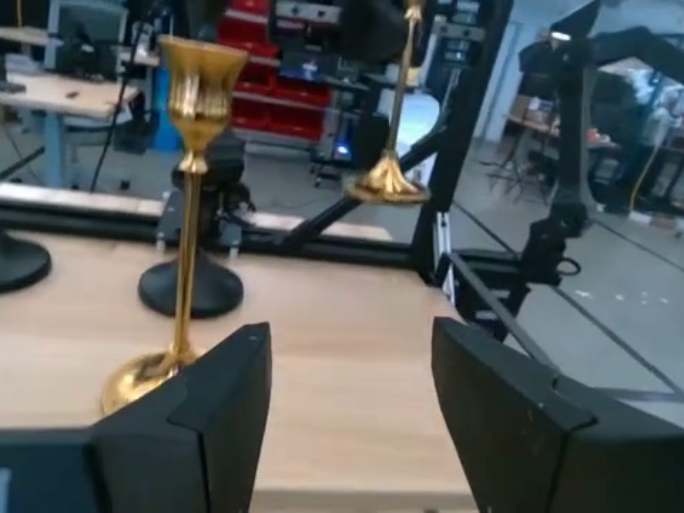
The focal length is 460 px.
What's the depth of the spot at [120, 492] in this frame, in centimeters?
roughly 4 centimeters
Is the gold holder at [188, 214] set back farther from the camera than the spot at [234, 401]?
yes
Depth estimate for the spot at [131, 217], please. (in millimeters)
roughly 703 millimeters
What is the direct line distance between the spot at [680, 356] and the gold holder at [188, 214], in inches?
roughly 122 inches
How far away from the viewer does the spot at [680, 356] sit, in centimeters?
roughly 259 centimeters
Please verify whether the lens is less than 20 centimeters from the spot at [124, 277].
no
